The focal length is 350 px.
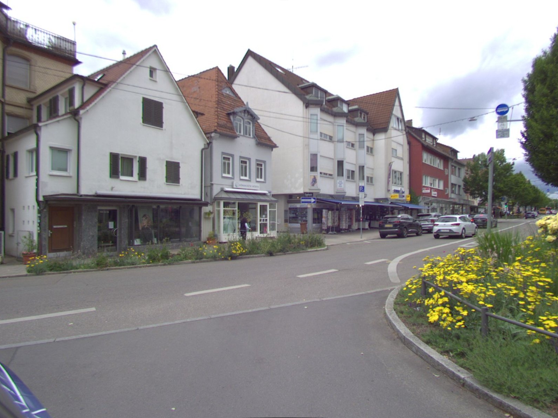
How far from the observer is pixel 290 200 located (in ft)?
93.6

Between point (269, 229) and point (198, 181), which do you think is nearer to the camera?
point (198, 181)

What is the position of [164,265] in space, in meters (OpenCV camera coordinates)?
(-4.18, 2.02, 12.85)

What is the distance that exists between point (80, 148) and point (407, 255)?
1407 centimetres

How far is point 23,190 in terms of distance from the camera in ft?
50.5

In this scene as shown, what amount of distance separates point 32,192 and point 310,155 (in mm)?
17988

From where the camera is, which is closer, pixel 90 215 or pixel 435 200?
pixel 90 215

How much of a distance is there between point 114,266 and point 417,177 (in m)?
36.8

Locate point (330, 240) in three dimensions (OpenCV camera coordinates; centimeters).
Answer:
(349, 204, 2340)

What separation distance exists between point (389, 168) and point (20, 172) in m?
30.2

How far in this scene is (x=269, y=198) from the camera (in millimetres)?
24288

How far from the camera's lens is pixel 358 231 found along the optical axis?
30416 millimetres

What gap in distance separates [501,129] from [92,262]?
63.6 feet

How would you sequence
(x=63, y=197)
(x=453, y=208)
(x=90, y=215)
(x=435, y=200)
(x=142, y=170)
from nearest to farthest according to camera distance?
(x=63, y=197) < (x=90, y=215) < (x=142, y=170) < (x=435, y=200) < (x=453, y=208)

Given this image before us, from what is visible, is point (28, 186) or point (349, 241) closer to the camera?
point (28, 186)

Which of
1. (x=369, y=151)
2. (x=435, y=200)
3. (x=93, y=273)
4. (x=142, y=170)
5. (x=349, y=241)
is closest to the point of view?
(x=93, y=273)

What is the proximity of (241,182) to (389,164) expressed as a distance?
1908 cm

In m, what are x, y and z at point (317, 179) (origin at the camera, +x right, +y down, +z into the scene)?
(3.00, -2.22, 26.78)

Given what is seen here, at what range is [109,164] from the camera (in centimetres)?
1599

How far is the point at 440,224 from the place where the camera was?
2077 cm

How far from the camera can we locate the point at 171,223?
21351 mm

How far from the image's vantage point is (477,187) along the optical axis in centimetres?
5120

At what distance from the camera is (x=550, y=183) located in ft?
44.8
